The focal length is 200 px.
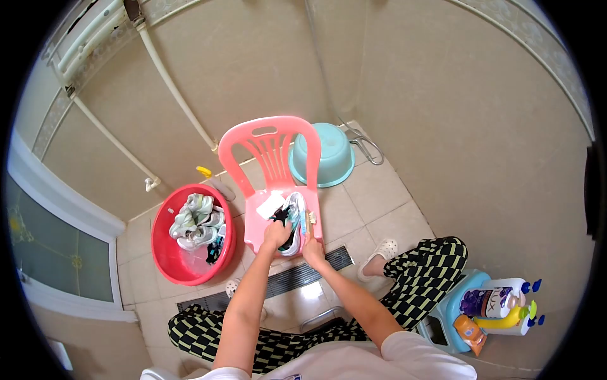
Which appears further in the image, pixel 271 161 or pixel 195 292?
pixel 195 292

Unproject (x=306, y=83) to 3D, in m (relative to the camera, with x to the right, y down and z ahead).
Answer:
(0.009, -0.526, 0.860)

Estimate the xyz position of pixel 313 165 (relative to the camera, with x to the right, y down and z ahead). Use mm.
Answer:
(29, -82, 631)

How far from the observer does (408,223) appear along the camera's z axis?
896 millimetres

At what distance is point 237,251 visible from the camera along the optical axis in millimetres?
932

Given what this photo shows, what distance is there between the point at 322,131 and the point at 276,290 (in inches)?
31.98

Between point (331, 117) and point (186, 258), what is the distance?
117.7cm

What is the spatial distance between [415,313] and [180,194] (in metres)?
1.136

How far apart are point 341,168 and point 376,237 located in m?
0.392

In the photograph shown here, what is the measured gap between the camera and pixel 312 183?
69.4 cm

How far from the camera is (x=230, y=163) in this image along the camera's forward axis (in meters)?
0.581

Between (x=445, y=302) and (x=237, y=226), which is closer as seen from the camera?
(x=445, y=302)

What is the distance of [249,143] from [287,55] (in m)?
0.476

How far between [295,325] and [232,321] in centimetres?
58.0

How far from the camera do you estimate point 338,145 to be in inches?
36.47

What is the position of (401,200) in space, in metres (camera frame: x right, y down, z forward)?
(0.525, 0.049, 0.961)

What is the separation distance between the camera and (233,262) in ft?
2.949

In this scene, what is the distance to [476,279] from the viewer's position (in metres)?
0.438

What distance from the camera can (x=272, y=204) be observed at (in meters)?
0.717

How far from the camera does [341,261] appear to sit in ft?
2.864

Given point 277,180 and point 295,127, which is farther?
point 277,180

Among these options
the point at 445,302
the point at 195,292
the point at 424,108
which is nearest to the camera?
the point at 445,302

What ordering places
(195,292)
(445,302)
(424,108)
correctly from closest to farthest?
(445,302)
(424,108)
(195,292)
